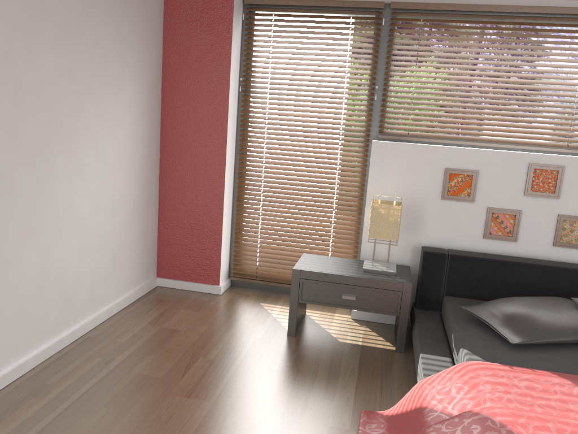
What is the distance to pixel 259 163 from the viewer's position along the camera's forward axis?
364cm

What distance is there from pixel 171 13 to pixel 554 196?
275cm

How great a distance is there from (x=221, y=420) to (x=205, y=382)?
32cm

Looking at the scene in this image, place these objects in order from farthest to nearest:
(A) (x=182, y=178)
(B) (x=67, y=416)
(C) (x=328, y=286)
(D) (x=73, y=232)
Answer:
(A) (x=182, y=178)
(C) (x=328, y=286)
(D) (x=73, y=232)
(B) (x=67, y=416)

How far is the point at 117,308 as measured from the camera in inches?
126

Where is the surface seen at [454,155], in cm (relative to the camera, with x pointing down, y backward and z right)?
(-38, -312, 103)

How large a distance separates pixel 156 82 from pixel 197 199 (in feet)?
2.80

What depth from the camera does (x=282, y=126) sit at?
3638 mm

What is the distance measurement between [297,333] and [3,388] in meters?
1.58

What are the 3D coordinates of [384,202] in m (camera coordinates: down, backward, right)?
(-0.09, -3.13, 0.60)

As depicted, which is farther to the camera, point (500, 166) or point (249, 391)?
point (500, 166)

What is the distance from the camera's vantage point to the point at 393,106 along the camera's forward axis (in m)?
3.41

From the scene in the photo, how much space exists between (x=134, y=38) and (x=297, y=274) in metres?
1.76

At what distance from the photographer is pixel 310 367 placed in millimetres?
2673

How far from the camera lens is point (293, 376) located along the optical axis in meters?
2.56

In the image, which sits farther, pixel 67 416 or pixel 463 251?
pixel 463 251

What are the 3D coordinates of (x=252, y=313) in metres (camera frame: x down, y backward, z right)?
(0.65, -3.36, -0.25)

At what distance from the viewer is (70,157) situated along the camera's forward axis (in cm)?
260

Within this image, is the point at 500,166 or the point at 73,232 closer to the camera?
the point at 73,232

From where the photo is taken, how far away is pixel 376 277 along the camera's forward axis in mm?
2937

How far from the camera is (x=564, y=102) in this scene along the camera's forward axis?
10.5ft

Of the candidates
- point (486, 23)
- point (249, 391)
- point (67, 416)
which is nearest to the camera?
point (67, 416)

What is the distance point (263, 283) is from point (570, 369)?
7.05 ft
